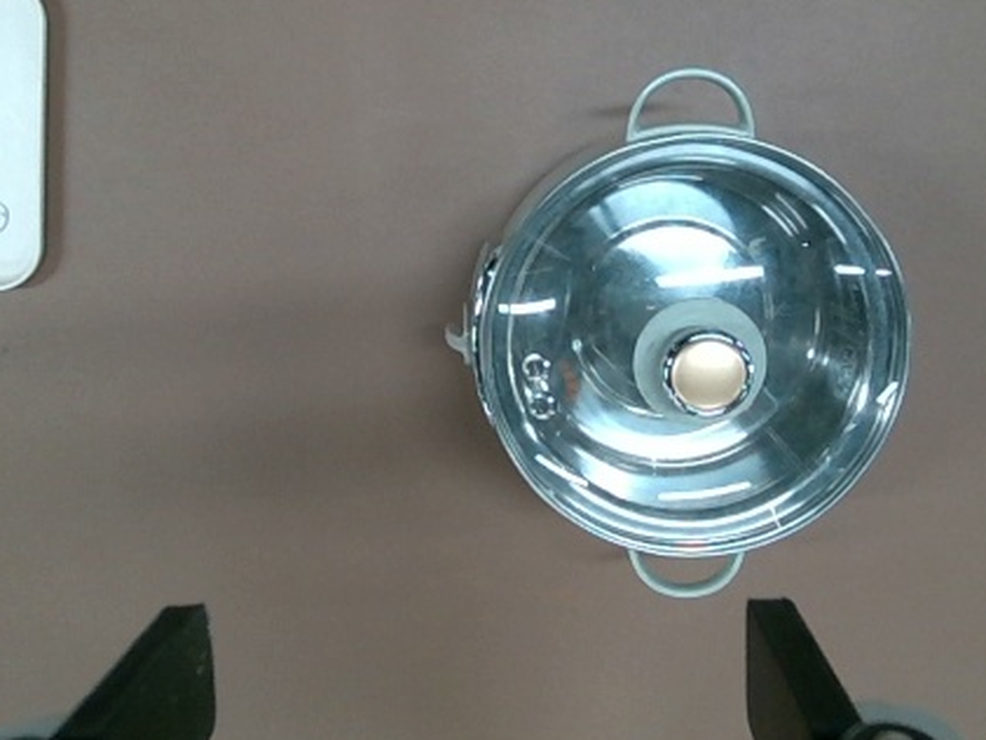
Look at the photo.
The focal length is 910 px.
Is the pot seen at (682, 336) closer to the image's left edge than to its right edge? no
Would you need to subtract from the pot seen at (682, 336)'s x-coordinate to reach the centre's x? yes
